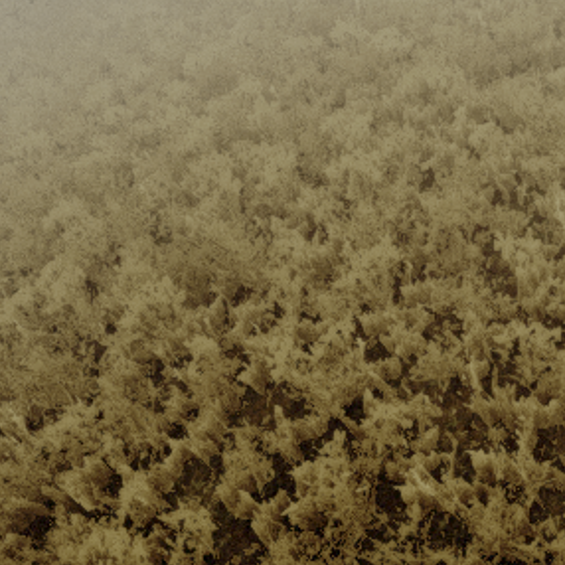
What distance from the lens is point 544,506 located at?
13.1 ft

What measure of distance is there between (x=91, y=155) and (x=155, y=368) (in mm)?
3880

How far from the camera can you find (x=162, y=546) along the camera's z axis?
487 centimetres

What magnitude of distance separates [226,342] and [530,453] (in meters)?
2.93

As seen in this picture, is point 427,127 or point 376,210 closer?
point 376,210

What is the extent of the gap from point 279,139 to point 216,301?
2.74 metres

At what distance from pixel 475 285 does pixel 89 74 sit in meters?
9.43

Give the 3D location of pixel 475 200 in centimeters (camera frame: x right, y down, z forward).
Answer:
(188, -80, 592)

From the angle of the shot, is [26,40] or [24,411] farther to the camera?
[26,40]

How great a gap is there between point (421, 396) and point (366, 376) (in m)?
0.48

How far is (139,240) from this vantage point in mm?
7202

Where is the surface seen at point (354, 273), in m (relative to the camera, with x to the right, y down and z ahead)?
(0.62, -0.08, 5.19)

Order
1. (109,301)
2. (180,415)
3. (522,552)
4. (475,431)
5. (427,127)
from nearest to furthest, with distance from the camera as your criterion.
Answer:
(522,552), (475,431), (180,415), (109,301), (427,127)

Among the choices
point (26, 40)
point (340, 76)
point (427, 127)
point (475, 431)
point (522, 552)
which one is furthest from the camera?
point (26, 40)

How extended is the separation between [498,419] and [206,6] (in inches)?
419

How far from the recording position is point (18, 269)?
7.96m

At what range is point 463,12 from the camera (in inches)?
350

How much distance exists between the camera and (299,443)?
5.06 metres

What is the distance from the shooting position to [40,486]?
5.47m

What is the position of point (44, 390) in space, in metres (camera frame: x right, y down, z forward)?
(-2.09, 0.95, 5.94)

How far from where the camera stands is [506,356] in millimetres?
4639

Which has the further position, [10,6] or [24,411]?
[10,6]

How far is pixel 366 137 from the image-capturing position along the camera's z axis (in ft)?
23.4
